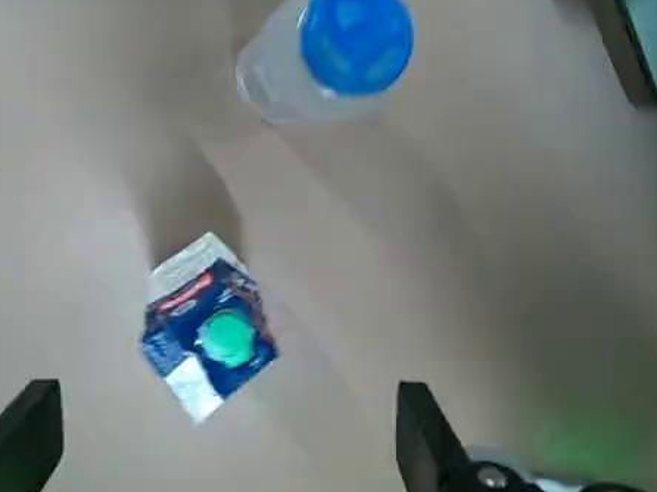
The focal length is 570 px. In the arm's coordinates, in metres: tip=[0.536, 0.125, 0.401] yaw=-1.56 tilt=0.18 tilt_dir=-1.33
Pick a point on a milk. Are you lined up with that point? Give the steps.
Milk: pixel (209, 329)
Where the gripper would land: (190, 220)
Error right in the image ≈ 0.006 m
Error up in the image ≈ -0.049 m
Image right, in the arm's axes = (cos(yaw), sin(yaw)) = (cos(-1.56), sin(-1.56)) = (0.011, -1.000)
Image up, in the arm's axes = (-sin(yaw), cos(yaw)) = (1.000, 0.011)
Move = error right · image right + error up · image up = 0.006 · (0.011, -1.000) + (-0.049) · (1.000, 0.011) = (-0.049, -0.007) m
Goal = tip + move = (0.536, 0.125) + (-0.049, -0.007) = (0.487, 0.118) m
Length of the move = √((-0.049)² + (-0.007)²) = 0.049 m
Lined up (within 0.02 m)? 0.049 ≥ 0.02, so no
